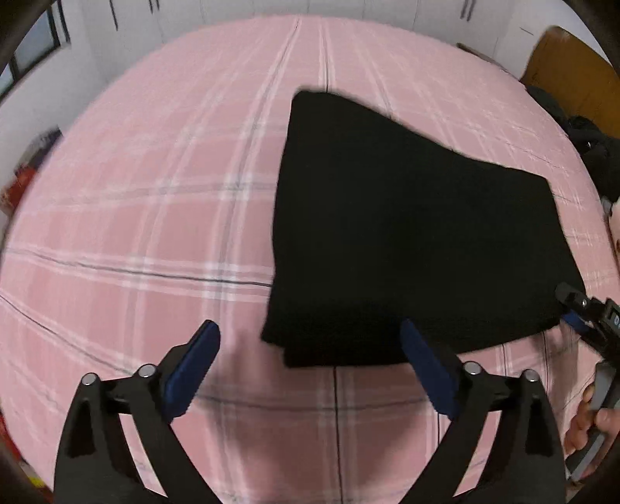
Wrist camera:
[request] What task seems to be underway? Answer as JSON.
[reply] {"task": "folding a black cloth"}
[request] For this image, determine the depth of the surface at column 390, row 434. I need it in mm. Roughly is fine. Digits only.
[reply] 125
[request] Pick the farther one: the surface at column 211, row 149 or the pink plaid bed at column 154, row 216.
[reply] surface at column 211, row 149
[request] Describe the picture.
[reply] A gripper's two jaws reach toward a folded black cloth on a pink plaid bed, while a hand holds another gripper at the right edge.
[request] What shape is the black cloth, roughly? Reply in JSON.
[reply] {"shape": "four-sided, with a slanted top edge"}
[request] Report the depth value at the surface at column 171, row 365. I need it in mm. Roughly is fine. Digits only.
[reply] 72
